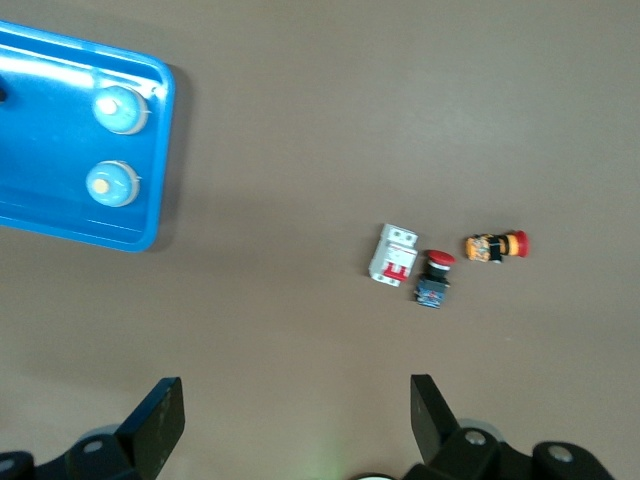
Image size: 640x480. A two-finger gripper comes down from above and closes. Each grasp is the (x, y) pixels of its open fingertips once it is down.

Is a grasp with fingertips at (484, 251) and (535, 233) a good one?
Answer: No

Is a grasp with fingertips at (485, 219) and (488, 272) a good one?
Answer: Yes

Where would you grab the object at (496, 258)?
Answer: [[492, 226], [493, 264]]

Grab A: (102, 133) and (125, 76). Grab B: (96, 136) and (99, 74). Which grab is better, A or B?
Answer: A

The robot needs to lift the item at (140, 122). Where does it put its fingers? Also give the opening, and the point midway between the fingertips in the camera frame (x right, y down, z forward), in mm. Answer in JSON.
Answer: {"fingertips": [[123, 142], [128, 80]], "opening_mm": 81, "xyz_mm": [-262, -174, 513]}

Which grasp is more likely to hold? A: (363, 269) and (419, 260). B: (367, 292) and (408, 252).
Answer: A

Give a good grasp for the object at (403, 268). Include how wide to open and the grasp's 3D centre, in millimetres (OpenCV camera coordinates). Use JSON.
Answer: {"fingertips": [[373, 249], [414, 264]], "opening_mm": 60, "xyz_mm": [97, 21, 525]}

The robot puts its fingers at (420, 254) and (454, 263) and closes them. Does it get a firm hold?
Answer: Yes

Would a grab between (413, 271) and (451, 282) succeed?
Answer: Yes

